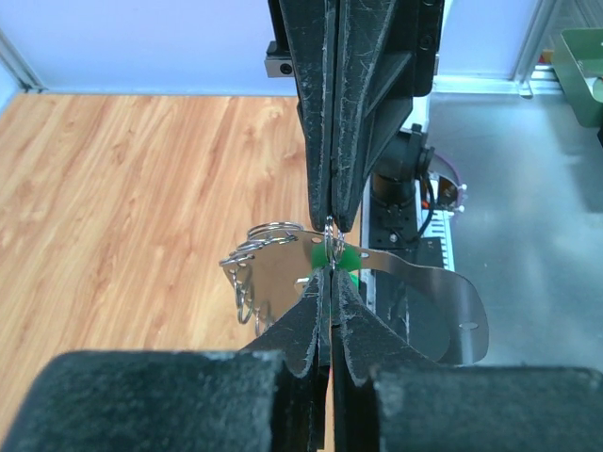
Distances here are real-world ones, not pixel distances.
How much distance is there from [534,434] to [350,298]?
0.081 m

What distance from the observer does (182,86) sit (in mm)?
885

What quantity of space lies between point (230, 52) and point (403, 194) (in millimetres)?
462

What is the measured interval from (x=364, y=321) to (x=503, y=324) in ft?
1.586

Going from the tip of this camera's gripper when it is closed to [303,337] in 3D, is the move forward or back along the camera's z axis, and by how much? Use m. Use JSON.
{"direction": "back", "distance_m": 0.064}

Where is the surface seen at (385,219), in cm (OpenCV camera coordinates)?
(12.6, -0.9, 59.8)

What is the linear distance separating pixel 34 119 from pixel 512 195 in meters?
0.875

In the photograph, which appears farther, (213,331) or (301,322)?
(213,331)

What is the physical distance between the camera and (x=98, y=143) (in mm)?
761

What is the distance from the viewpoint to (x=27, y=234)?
0.659 m

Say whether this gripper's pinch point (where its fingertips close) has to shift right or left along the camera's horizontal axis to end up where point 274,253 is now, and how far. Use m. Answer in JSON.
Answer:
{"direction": "left", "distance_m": 0.021}

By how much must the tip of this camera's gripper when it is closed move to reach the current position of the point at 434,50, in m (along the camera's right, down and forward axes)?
(0.044, -0.092, 0.016)

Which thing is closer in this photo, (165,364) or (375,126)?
(165,364)

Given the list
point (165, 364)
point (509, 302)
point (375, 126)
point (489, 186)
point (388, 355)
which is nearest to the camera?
point (165, 364)

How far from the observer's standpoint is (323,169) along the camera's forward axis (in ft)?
0.435

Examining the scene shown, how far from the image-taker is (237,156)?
71.1cm

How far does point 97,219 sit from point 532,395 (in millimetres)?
715

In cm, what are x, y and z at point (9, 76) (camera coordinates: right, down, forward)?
(-59.7, -30.7, 88.3)

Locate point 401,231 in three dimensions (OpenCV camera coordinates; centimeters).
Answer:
(14.7, 0.8, 58.5)

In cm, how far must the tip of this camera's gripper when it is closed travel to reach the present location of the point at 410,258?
43.7

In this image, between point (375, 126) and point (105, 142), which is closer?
point (375, 126)

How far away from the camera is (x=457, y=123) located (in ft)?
2.321

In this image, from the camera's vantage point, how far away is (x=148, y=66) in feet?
2.801

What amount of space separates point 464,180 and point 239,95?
1.646 feet

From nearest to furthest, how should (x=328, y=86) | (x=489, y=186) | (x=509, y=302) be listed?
(x=328, y=86) < (x=509, y=302) < (x=489, y=186)

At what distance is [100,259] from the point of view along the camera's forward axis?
0.618 metres

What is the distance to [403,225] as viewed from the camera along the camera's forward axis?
59.0 cm
